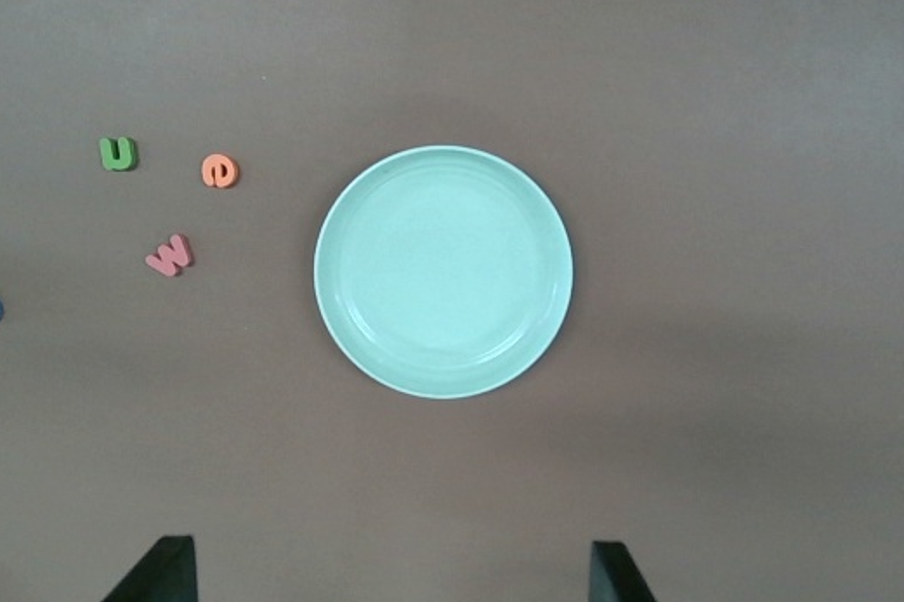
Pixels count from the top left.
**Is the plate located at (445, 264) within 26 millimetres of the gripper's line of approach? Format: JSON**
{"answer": false}

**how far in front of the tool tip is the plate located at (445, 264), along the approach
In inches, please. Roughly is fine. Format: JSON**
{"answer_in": 15}

